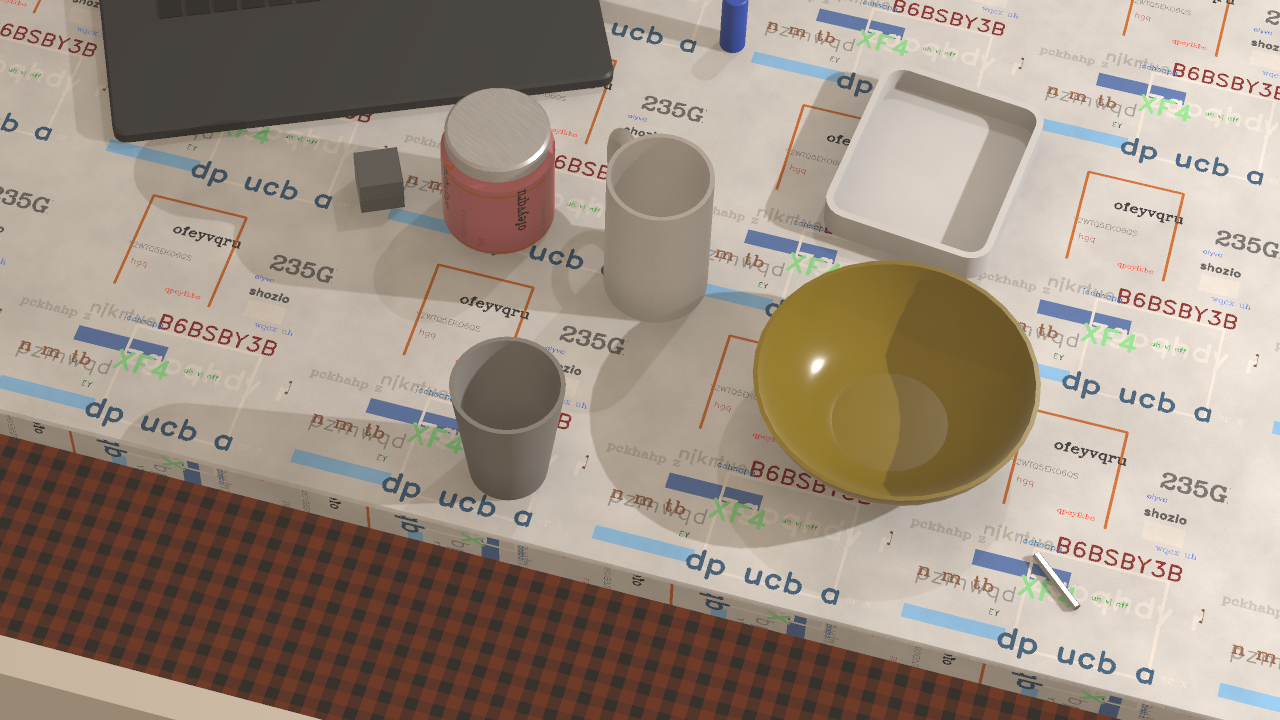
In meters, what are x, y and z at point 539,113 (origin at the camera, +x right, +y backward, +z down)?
(-0.065, -2.186, -0.160)

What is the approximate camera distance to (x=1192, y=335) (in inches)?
87.26

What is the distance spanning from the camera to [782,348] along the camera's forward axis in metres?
2.161

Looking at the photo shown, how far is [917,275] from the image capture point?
7.145 ft

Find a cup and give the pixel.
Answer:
(507, 401)

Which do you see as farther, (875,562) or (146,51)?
(146,51)

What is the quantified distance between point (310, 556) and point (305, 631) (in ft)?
0.240

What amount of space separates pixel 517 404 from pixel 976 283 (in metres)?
0.327

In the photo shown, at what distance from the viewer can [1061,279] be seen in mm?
2239

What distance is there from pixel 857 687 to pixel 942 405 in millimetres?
695

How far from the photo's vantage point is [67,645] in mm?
2830

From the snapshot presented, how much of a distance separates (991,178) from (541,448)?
399 mm

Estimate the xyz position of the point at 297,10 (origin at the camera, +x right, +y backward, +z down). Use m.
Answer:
(-0.237, -2.335, -0.242)

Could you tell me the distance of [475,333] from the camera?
220.3 centimetres

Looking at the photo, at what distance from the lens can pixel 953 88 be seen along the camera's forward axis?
2301 mm

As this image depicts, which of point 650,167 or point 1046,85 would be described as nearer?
point 650,167

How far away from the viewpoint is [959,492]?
2.084 meters

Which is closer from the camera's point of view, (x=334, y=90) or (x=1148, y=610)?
(x=1148, y=610)
